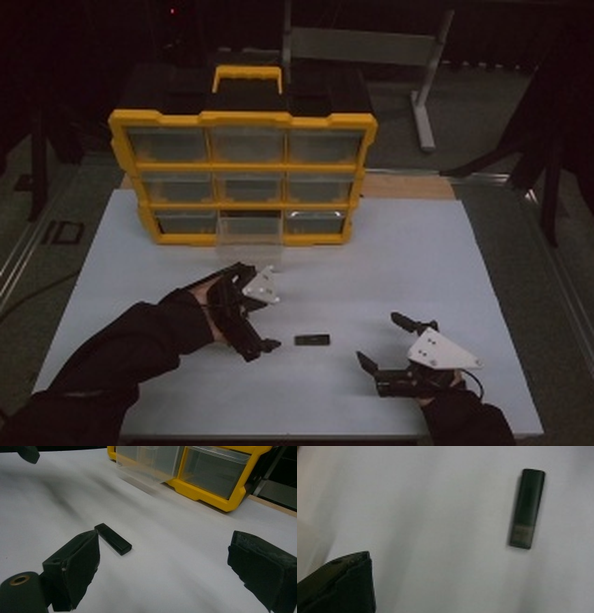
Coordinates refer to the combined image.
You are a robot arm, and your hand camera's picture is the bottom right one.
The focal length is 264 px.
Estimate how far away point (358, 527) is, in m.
0.206
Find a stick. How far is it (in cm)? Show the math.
Location: (528, 509)
Edge pixels: (514, 506), (537, 510)
Size in pixels = √((537 - 514)² + (510 - 506)²) = 23 px
Real size ≈ 1.7 cm
Depth = focal length · real size / size in pixels = 264 · 1.7 / 23 = 19.5 cm
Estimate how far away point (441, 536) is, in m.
0.199
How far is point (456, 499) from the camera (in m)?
0.207
